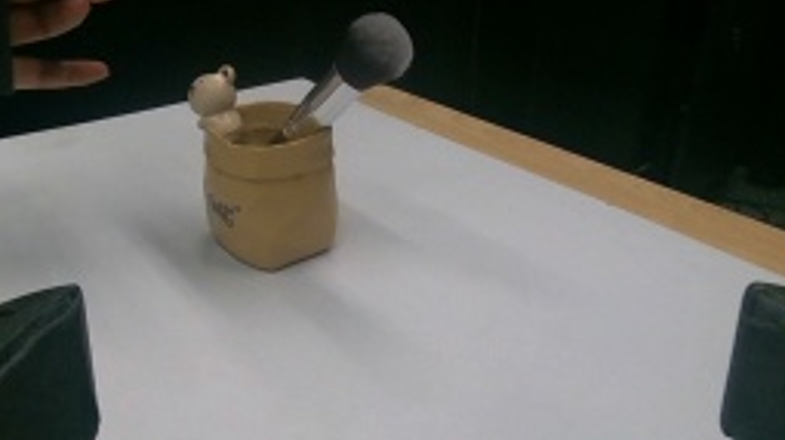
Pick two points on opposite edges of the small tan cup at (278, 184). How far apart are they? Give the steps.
Real span ≈ 7.6 cm
Edges: (204, 191), (333, 180)
Span in pixels = √((333 − 204)² + (191 − 180)²) = 129 px
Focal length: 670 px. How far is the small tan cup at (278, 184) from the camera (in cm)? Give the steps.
Distance from the camera = focal length × real span ÷ span in pixels = 670 × 7.6 ÷ 129 = 39.5 cm
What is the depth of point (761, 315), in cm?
7.7
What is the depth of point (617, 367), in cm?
31.1
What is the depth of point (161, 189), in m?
0.489
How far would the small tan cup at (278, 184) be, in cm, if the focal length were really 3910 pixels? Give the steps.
Distance from the camera = focal length × real span ÷ span in pixels = 3910 × 7.6 ÷ 129 = 230.4 cm
